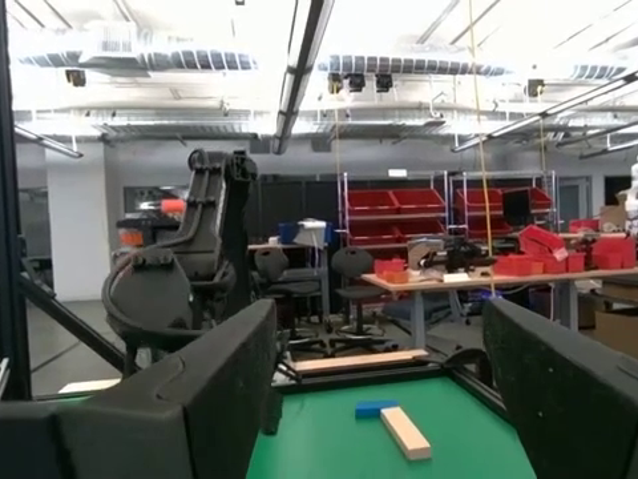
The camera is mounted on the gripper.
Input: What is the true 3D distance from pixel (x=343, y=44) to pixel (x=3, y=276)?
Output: 3.74 m
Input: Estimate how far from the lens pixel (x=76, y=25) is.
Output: 3.74 m
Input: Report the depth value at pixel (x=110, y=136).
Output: 5.28 m
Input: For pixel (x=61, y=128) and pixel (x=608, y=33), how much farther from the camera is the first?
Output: 1.15 m
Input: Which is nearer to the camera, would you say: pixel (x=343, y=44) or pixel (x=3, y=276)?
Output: pixel (x=3, y=276)
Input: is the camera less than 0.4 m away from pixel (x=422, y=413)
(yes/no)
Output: no
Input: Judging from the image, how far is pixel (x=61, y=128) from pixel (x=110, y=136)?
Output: 0.51 m
